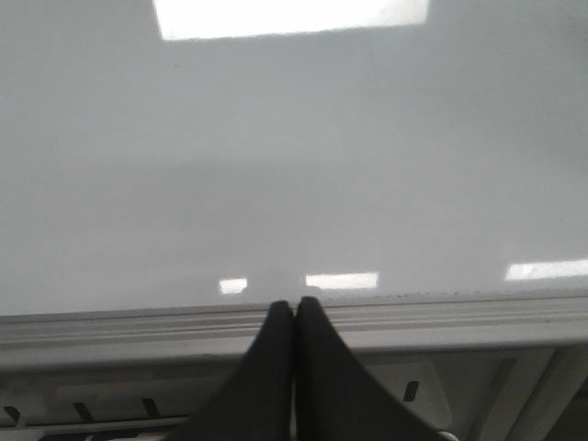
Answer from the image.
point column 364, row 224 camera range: 6.9 in.
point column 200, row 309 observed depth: 6.6 in.
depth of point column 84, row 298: 6.7 in.
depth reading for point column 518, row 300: 6.8 in.
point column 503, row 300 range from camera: 6.8 in.
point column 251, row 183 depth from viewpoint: 6.9 in.
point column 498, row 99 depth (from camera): 7.0 in.
